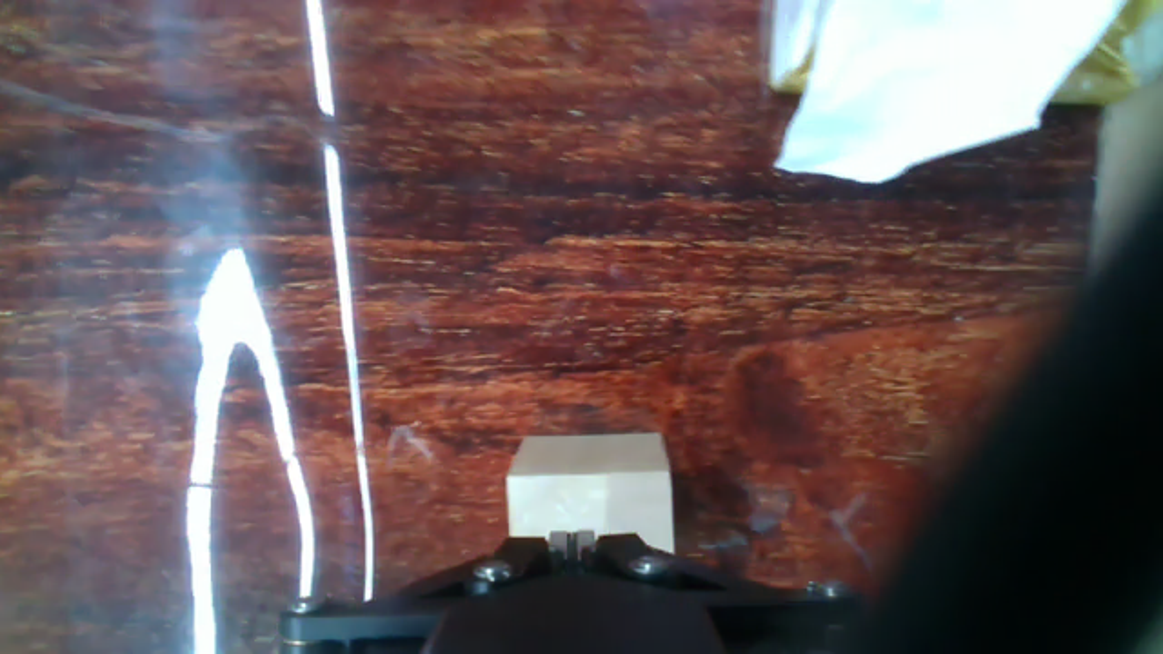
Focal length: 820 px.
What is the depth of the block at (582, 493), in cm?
28.5
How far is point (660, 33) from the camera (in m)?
0.330
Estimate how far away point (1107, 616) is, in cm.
34.2
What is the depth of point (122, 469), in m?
0.346
